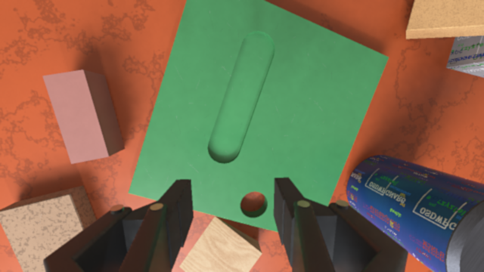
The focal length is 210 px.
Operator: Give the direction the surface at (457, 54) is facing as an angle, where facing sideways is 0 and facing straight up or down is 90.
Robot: 0 deg
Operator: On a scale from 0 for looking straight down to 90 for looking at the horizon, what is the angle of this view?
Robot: 11 deg
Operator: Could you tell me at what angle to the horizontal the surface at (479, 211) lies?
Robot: 45 deg
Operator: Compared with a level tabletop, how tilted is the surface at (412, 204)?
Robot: 90 deg
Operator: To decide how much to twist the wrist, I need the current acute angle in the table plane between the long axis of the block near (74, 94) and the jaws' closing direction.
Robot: 81 deg
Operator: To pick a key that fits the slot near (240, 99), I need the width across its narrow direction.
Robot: 3.1 cm
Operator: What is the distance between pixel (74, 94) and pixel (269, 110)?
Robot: 15.8 cm
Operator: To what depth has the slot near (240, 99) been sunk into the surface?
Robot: 0.6 cm
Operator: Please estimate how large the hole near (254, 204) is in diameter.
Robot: 2.8 cm
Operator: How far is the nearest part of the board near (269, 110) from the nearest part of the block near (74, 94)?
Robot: 1.7 cm
